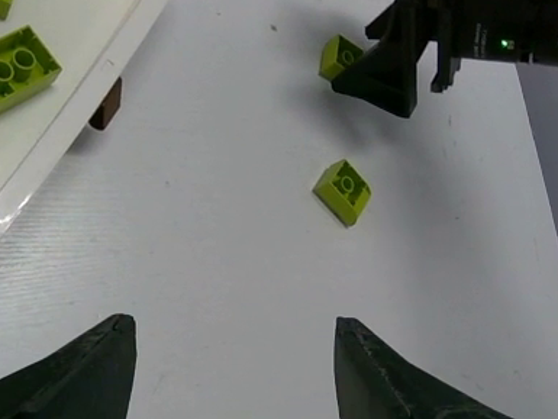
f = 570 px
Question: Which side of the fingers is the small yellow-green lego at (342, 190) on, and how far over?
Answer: Something like 7.9 cm right.

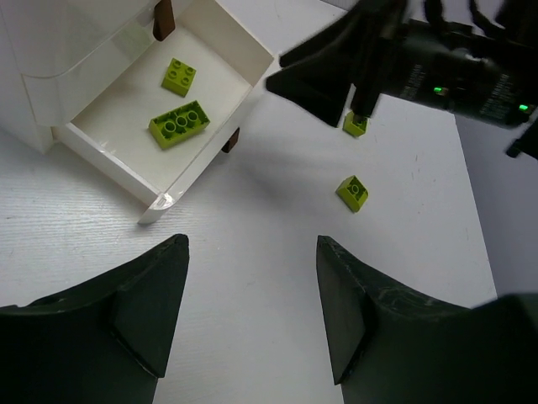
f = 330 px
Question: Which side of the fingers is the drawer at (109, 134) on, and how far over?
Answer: Something like 17.0 cm left.

